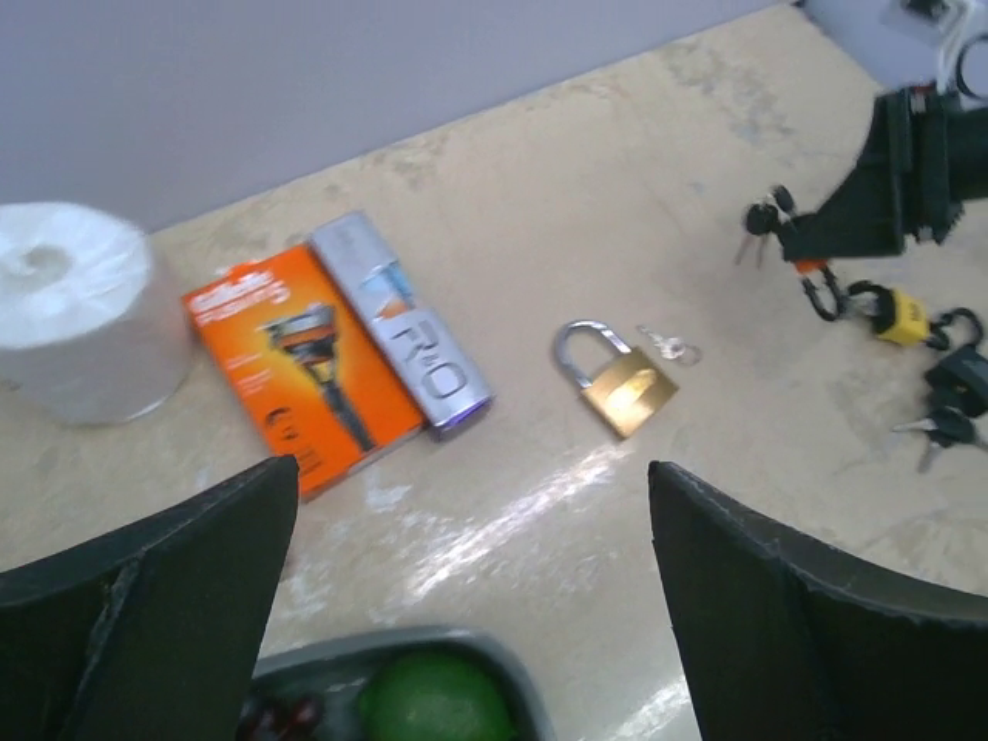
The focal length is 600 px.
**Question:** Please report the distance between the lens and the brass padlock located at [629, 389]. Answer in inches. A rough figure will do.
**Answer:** 19 inches.

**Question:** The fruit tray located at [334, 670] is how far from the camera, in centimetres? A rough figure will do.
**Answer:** 35 centimetres.

